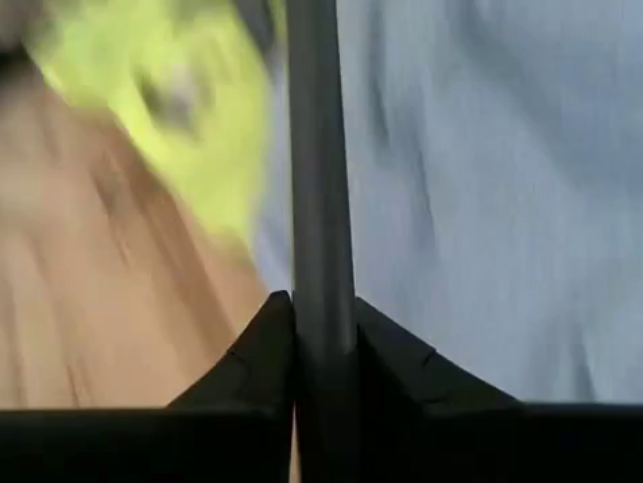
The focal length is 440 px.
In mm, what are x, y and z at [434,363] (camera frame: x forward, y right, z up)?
(72, 18, -20)

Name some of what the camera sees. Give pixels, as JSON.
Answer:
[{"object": "thin black hanger", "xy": [313, 159]}]

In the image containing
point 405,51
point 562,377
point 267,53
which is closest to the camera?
point 562,377

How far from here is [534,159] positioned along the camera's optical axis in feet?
0.679

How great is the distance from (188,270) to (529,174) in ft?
0.725

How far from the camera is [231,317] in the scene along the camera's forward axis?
0.282 m

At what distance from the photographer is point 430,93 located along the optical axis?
21.9 cm

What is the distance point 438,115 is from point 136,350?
0.807 ft

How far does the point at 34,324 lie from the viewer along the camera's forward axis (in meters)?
0.344

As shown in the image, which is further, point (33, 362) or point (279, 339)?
point (33, 362)

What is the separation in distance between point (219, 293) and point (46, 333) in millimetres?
166

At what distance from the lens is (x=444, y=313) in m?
0.200

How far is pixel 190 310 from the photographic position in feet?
0.967

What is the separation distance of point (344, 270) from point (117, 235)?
12.36 inches

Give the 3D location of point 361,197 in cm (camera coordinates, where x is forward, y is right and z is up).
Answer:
(21.5, 1.9, 2.1)

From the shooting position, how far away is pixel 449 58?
221 millimetres

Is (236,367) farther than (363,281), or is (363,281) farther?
(363,281)

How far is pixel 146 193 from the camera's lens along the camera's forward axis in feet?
1.158
